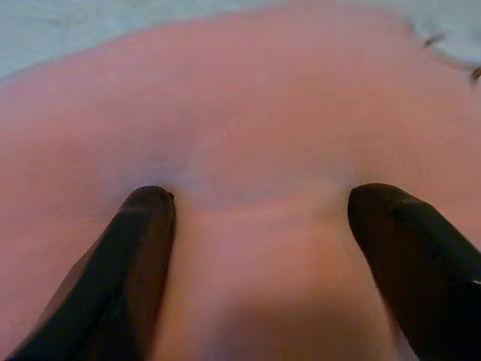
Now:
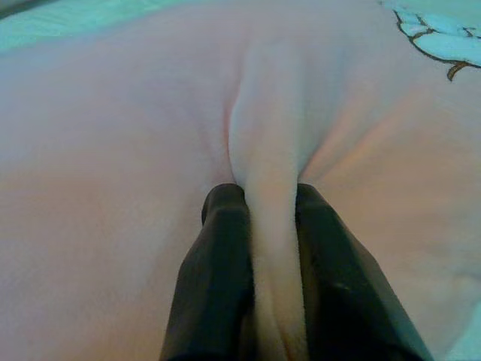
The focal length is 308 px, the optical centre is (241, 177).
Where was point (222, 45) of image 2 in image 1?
[224, 87]
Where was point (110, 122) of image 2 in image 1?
[104, 184]
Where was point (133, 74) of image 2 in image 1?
[126, 124]
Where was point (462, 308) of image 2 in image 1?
out of view
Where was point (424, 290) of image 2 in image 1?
out of view
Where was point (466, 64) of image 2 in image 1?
out of view
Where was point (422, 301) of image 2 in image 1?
out of view
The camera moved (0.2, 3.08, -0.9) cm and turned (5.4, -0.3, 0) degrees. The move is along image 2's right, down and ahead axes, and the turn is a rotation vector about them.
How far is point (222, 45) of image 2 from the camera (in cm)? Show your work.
Same point in image 1: (224, 87)
Lens distortion: small
Without the rotation = (224, 87) rotated by (-5.4, 0.3, 0) degrees = (226, 118)
Parallax in y = 118 - 45 = 73 px
Pixels from centre = 118 - 177 = -59 px
Depth = (focal length * move down - pixels from centre * move ahead) / parallax = (308 * 3.08 - (-59) * (-0.9)) / 73 = (948.64 - 53.1) / 73 = 895.54 / 73 = 12.3 cm
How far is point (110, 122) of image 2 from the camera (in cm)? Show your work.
Same point in image 1: (104, 184)
Lens distortion: small
Without the rotation = (104, 184) rotated by (-5.4, 0.3, 0) degrees = (105, 213)
Parallax in y = 213 - 122 = 91 px
Pixels from centre = 213 - 177 = 36 px
Depth = (focal length * move down - pixels from centre * move ahead) / parallax = (308 * 3.08 - 36 * (-0.9)) / 91 = (948.64 - (-32.4)) / 91 = 981.04 / 91 = 10.8 cm
